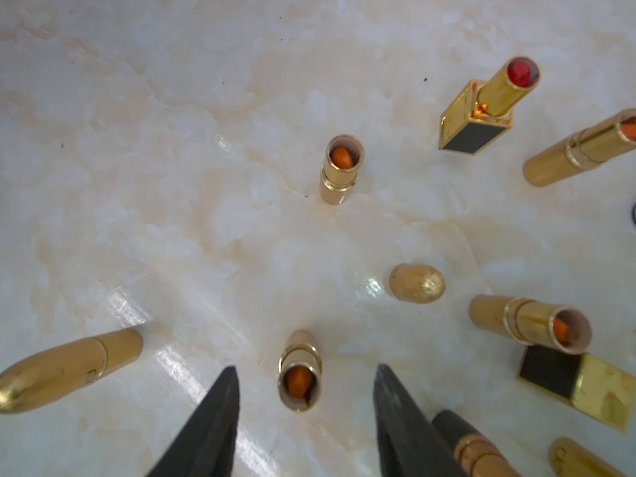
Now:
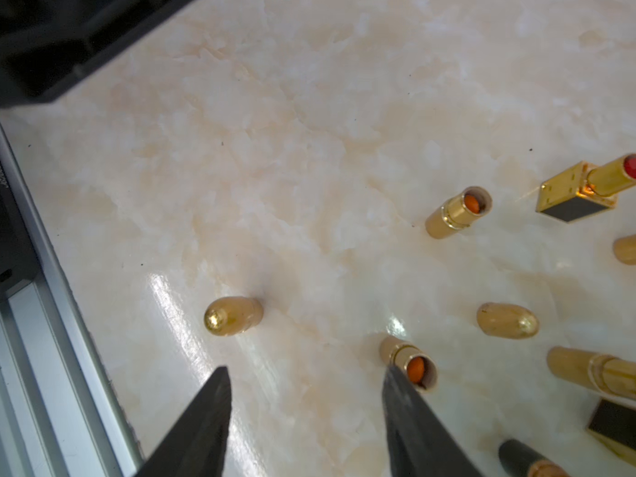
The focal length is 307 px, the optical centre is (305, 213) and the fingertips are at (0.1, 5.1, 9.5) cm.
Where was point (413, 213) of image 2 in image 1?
[305, 181]
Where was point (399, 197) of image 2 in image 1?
[286, 165]
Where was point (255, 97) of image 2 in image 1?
[96, 79]
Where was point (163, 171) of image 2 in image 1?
out of view
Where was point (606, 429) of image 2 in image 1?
[535, 375]
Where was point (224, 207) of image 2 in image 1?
[76, 225]
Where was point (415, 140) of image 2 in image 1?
[296, 94]
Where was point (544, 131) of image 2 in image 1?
[437, 55]
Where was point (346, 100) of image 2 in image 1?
[209, 61]
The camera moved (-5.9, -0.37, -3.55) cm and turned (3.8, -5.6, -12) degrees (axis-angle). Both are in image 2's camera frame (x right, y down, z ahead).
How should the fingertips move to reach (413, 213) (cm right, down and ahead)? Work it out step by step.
Match in image 1: (305, 181)
Lens distortion: small
With the camera's turn undone = (305, 181) rotated by (-3.8, 5.6, 12) degrees = (339, 205)
Shift in x = 339 - 413 = -74 px
Pixels from centre = 339 - 305 = 34 px
Depth = (focal length * move right - pixels from centre * move ahead) / shift = (307 * (-5.9) - 34 * (-3.55)) / (-74) = (-1811.3 - (-120.7)) / (-74) = -1690.6 / (-74) = 22.8 cm
Right of the camera = (x - centre x) * depth / focal length = (413 - 305) * 22.8 / 307 = 8.0 cm
Down from the camera = (y - centre y) * depth / focal length = (213 - 213) * 22.8 / 307 = 0.0 cm
From the fingertips = (right, down, depth) - fingertips = (8.0, 0.0, 22.8) - (0.1, 5.1, 9.5) = (7.9, -5.1, 13.3) cm
Between the fingers? no
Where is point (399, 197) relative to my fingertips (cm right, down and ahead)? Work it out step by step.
Match in image 1: (286, 165)
Lens distortion: small
With the camera's turn undone = (286, 165) rotated by (-3.8, 5.6, 12) degrees = (324, 186)
Shift in x = 324 - 399 = -75 px
Pixels from centre = 324 - 305 = 19 px
Depth = (focal length * move right - pixels from centre * move ahead) / shift = (307 * (-5.9) - 19 * (-3.55)) / (-75) = (-1811.3 - (-67.45)) / (-75) = -1743.85 / (-75) = 23.3 cm
Right of the camera = (x - centre x) * depth / focal length = (399 - 305) * 23.3 / 307 = 7.1 cm
Down from the camera = (y - centre y) * depth / focal length = (197 - 213) * 23.3 / 307 = -1.2 cm
From the fingertips = (right, down, depth) - fingertips = (7.1, -1.2, 23.3) - (0.1, 5.1, 9.5) = (7.0, -6.3, 13.8) cm
Between the fingers? no
